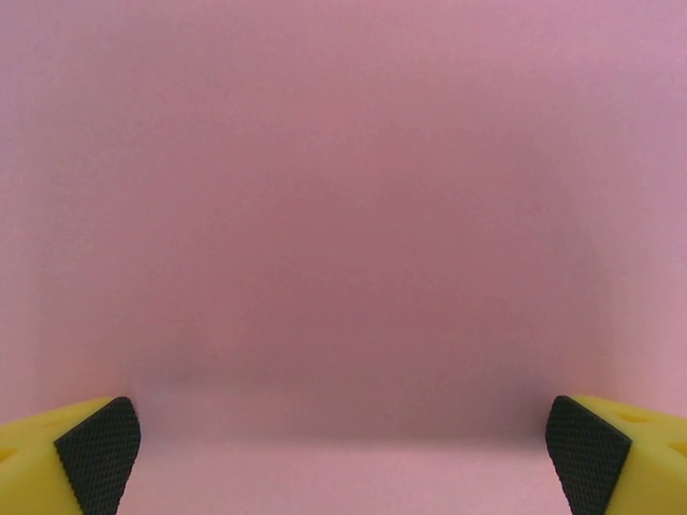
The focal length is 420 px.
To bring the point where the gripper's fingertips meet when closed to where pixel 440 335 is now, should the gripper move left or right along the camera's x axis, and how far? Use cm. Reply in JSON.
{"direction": "right", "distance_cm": 2.2}

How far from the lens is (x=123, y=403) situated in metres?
0.088

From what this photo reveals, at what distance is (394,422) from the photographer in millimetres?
95

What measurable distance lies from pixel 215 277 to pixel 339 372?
0.034 m

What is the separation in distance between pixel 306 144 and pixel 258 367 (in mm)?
49

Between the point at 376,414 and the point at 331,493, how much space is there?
0.022m

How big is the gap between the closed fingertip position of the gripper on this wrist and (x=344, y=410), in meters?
0.002

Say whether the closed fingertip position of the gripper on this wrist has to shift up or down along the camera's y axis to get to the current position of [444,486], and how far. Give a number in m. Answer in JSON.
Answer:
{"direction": "down", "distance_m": 0.018}

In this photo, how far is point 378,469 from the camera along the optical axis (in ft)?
0.316

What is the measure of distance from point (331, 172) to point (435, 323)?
0.039 metres

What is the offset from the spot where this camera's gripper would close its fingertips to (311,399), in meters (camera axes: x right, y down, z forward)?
(-0.006, -0.004, 0.001)

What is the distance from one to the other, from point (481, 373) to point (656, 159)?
58 mm

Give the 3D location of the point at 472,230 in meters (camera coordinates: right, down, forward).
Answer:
(0.028, -0.006, 0.088)

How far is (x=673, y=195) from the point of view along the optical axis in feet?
0.287

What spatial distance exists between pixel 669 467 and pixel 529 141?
0.199 feet

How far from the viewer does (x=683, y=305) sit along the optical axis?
0.297 ft

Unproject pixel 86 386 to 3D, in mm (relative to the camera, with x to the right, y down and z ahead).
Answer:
(-56, 29, 94)

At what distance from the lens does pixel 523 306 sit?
91mm

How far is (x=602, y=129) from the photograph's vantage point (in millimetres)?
86

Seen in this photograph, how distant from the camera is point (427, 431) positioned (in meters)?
0.095

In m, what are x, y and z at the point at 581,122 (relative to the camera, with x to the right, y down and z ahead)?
(0.050, -0.028, 0.085)

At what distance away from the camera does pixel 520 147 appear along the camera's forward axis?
0.283ft
